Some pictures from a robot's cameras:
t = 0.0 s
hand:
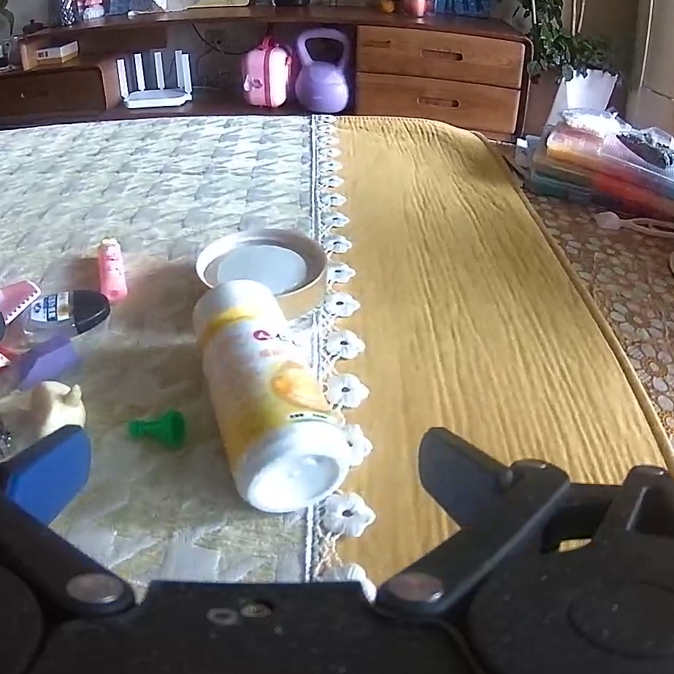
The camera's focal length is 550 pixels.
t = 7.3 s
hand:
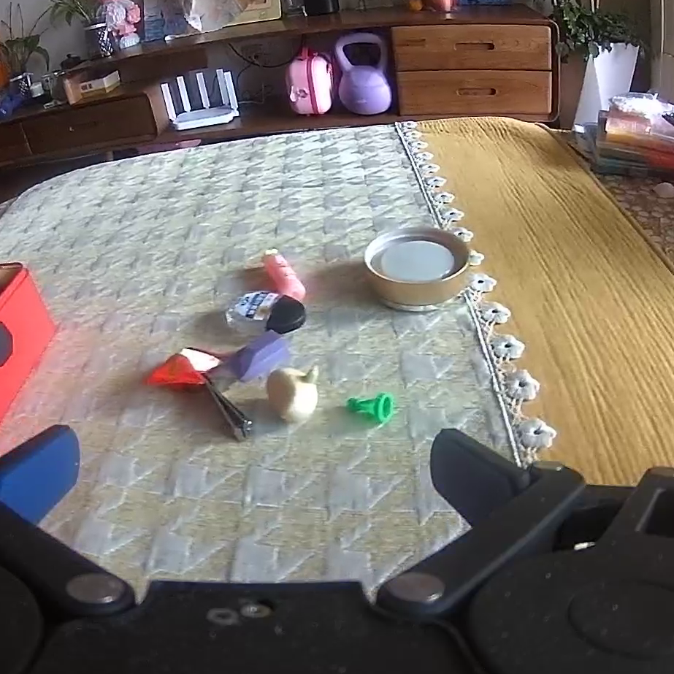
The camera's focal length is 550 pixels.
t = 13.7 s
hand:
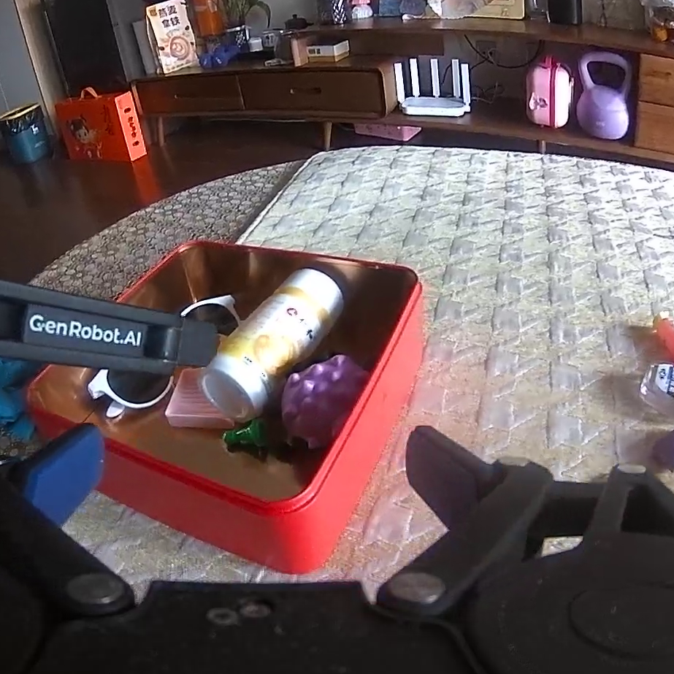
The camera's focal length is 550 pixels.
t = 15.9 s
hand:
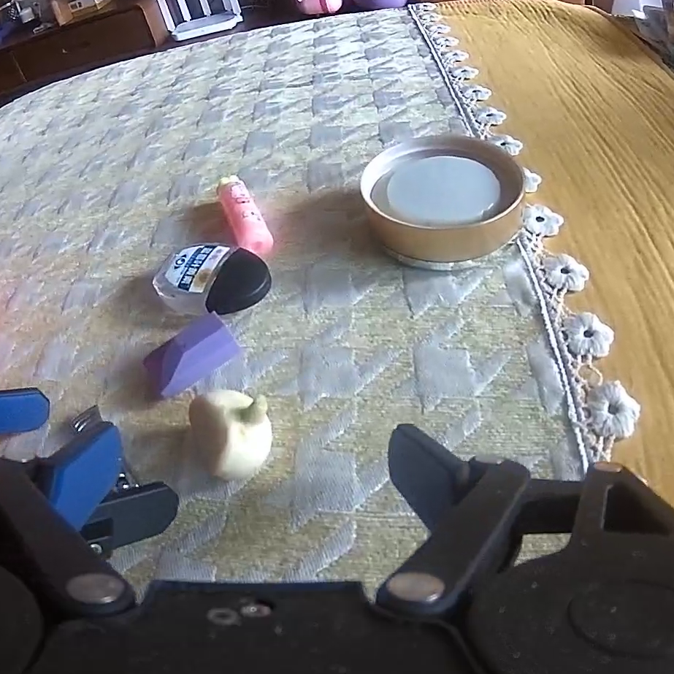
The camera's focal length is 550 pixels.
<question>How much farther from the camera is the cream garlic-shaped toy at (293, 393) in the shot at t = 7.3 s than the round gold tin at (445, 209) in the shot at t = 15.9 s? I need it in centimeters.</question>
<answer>6.4 centimeters</answer>
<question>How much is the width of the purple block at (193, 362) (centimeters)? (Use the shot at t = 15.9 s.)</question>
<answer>2.0 centimeters</answer>
